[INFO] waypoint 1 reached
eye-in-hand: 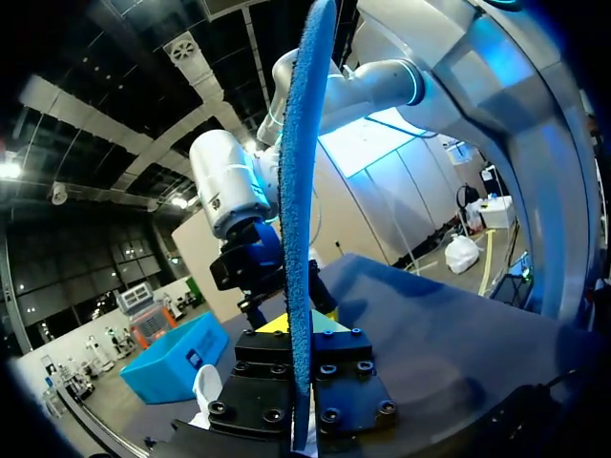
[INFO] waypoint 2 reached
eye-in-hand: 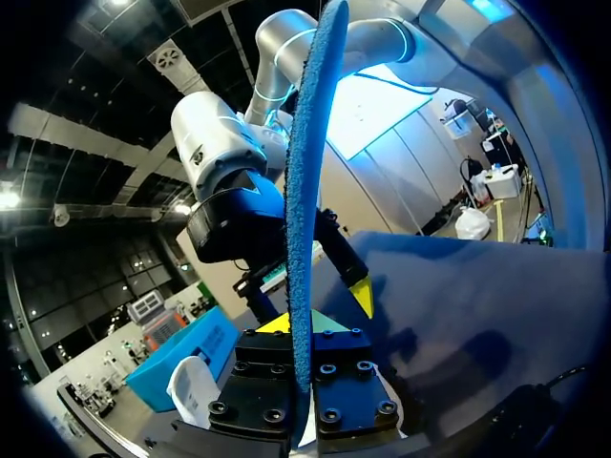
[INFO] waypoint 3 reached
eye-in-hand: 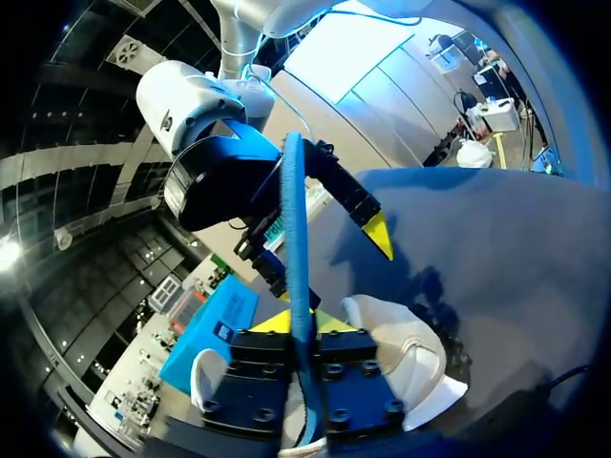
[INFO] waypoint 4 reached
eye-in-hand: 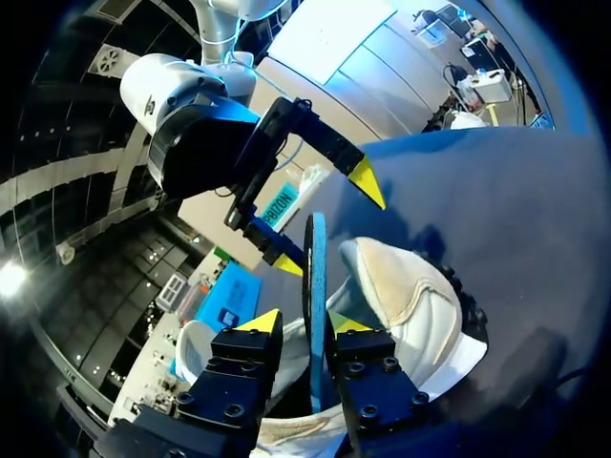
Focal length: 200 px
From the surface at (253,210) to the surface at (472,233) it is 22.0 centimetres.
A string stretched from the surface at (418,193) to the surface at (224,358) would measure 30.4 centimetres.
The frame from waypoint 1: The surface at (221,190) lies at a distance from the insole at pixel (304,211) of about 24.2 centimetres.
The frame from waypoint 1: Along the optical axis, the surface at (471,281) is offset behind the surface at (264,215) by 84.3 centimetres.
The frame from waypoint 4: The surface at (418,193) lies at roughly 26.3 centimetres from the camera.
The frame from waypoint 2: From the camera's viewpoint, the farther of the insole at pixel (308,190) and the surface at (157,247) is the surface at (157,247).
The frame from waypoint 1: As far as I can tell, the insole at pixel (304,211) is 5.5 centimetres from the camera.
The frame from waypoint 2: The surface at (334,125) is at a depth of 172.4 centimetres.
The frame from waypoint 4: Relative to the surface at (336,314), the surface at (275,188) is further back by 209.2 centimetres.
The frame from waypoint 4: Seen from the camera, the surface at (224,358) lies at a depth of 6.9 centimetres.
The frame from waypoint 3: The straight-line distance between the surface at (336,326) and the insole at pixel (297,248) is 4.3 centimetres.
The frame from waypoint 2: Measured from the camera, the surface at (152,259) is 618.0 centimetres away.
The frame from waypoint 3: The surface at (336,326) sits 8.9 centimetres from the camera.
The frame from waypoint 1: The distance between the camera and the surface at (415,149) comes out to 209.5 centimetres.
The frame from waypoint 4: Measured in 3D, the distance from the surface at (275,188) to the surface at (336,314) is 218.9 centimetres.
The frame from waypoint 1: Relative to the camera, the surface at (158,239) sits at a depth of 619.5 centimetres.
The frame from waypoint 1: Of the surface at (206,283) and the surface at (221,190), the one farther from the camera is the surface at (206,283).
